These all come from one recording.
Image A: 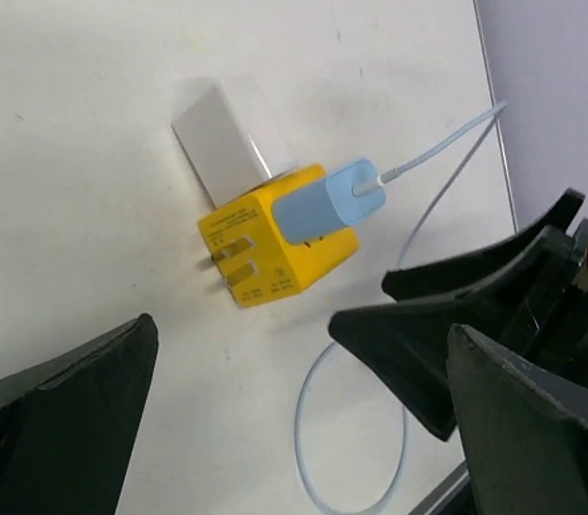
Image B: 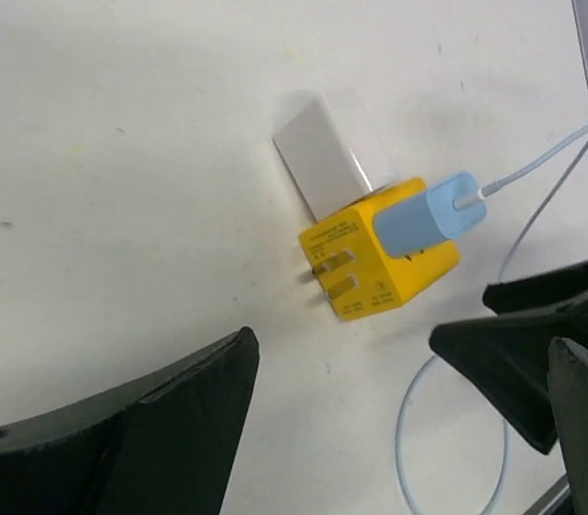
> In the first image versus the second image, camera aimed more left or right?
right
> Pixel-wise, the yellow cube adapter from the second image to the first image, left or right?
left
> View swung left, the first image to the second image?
yes
